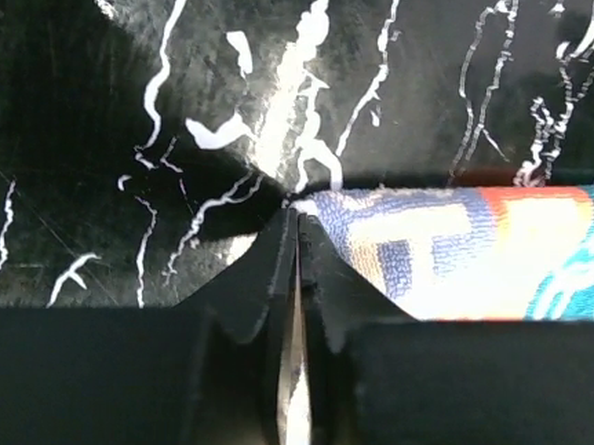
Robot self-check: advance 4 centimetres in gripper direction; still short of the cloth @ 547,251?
no

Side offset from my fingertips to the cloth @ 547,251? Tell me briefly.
Should be 9.4 centimetres right.

